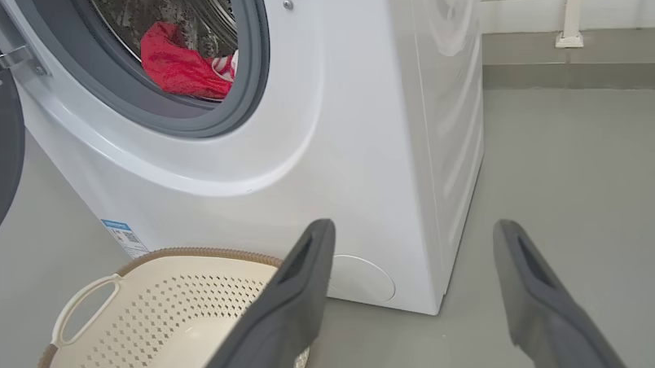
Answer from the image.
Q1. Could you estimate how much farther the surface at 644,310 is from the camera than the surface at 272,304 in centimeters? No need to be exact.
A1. Around 38 cm deeper.

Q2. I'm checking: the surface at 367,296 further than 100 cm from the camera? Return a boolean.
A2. False

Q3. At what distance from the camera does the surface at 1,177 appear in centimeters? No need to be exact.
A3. That's 56 cm.

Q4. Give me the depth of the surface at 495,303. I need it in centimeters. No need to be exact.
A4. 53 cm from the camera.

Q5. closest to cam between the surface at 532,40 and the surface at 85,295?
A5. The closer one is the surface at 85,295.

